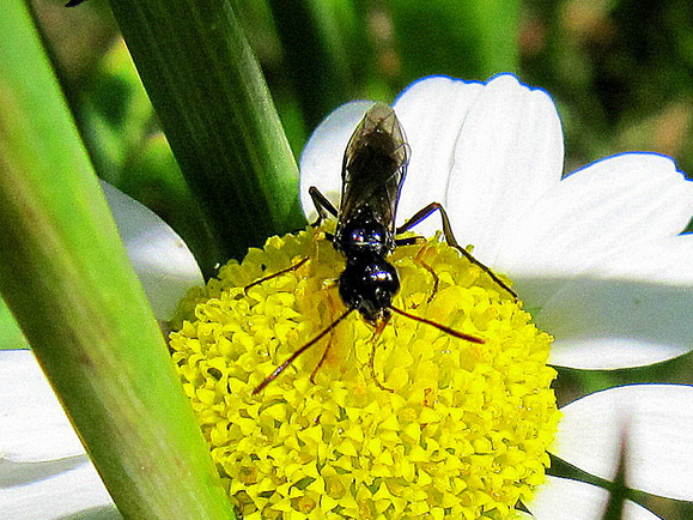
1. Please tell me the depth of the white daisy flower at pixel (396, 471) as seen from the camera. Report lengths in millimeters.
around 47 mm
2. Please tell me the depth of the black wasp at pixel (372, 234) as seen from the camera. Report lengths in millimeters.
around 55 mm
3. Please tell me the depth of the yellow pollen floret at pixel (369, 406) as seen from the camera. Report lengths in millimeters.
around 48 mm
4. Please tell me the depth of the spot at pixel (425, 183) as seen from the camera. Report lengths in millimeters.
around 57 mm
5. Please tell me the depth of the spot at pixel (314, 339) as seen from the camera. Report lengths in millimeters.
around 49 mm
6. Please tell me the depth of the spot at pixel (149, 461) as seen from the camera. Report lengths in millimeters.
around 39 mm
